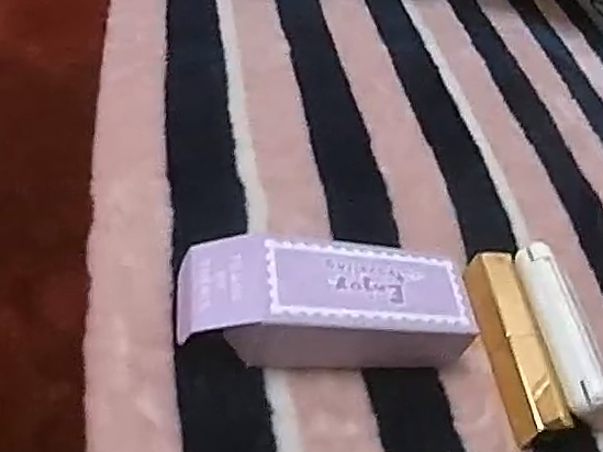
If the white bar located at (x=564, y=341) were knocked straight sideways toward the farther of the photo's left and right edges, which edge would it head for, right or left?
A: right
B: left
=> B
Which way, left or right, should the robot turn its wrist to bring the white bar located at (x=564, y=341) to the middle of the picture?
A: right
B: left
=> A
